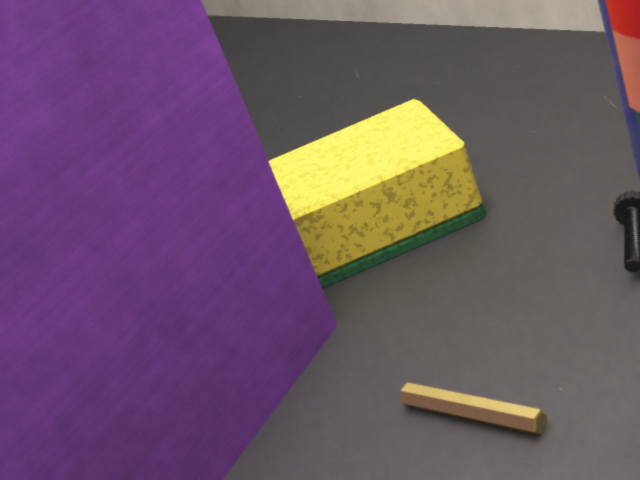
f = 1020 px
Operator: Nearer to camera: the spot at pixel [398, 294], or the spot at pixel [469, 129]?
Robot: the spot at pixel [398, 294]
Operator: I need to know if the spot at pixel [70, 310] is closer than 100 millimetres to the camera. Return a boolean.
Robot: false
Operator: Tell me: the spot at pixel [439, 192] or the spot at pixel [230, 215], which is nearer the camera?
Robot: the spot at pixel [230, 215]
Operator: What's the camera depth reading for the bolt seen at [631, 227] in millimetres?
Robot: 397 millimetres
